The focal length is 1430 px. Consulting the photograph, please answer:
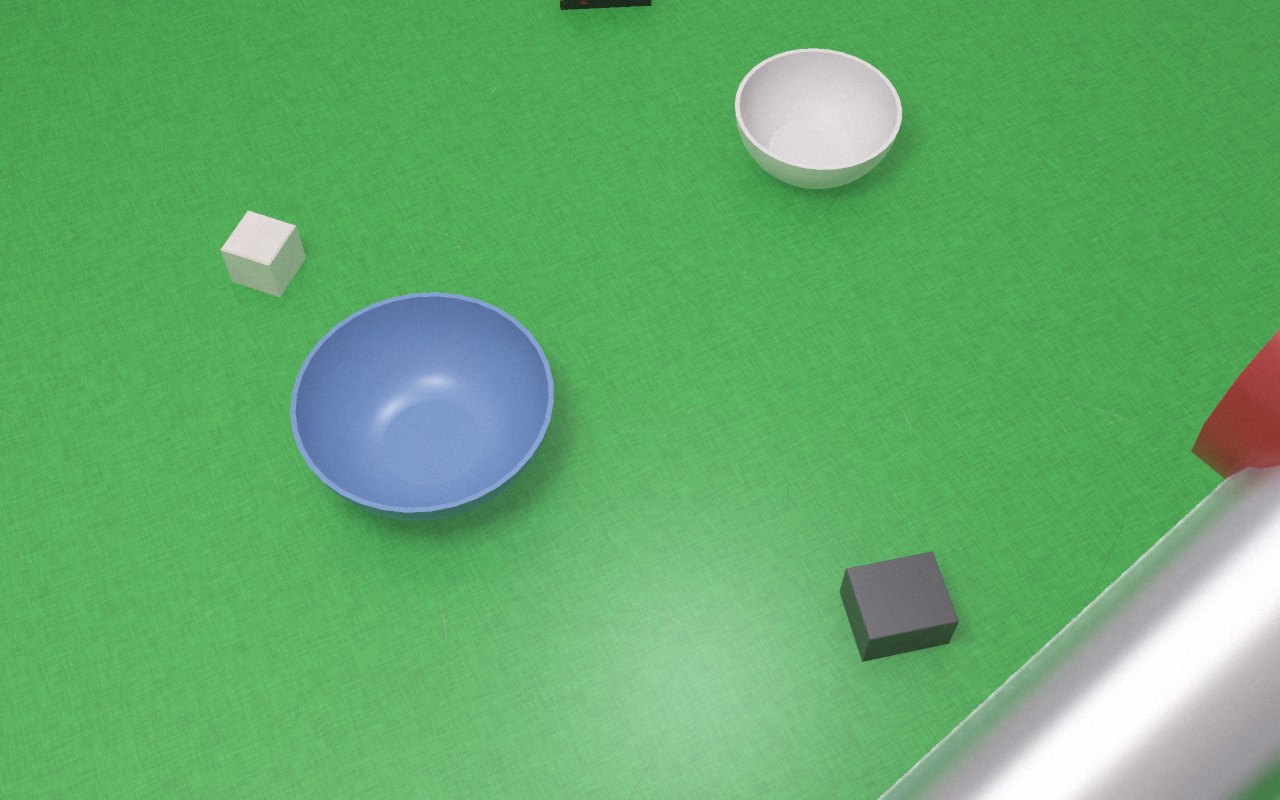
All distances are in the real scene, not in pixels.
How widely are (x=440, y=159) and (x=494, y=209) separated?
2.37 inches

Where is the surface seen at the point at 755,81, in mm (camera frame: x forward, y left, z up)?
(979, -79, 218)

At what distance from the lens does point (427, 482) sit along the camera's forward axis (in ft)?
2.776

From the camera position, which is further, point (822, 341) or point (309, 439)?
point (822, 341)

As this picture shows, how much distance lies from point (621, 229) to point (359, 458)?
240 mm

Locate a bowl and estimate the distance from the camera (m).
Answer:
[422,405], 0.876 m

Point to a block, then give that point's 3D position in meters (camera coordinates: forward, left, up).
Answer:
(898, 606), at (0.775, -0.140, -0.112)

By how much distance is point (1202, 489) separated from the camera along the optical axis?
0.850 metres

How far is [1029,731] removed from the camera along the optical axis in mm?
396

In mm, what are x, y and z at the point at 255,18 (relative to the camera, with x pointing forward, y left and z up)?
(1067, 287, 285)

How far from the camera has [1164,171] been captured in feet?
3.238

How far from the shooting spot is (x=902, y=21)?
1068 millimetres

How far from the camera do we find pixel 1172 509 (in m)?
0.842

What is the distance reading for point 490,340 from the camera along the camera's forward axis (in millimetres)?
869

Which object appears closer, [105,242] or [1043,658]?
[1043,658]

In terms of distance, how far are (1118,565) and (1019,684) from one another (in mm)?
443

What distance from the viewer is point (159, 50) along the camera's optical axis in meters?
1.048

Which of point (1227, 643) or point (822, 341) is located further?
point (822, 341)

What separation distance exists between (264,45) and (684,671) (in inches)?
22.58
